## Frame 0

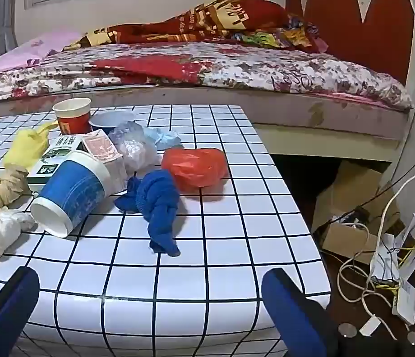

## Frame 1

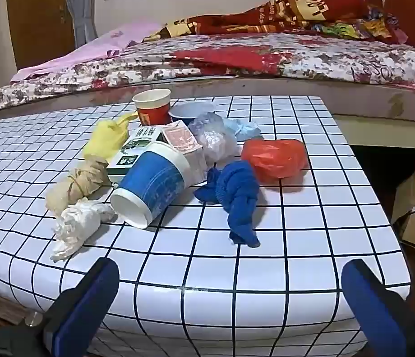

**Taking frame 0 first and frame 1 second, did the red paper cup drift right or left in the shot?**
Right.

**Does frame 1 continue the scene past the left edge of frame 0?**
Yes.

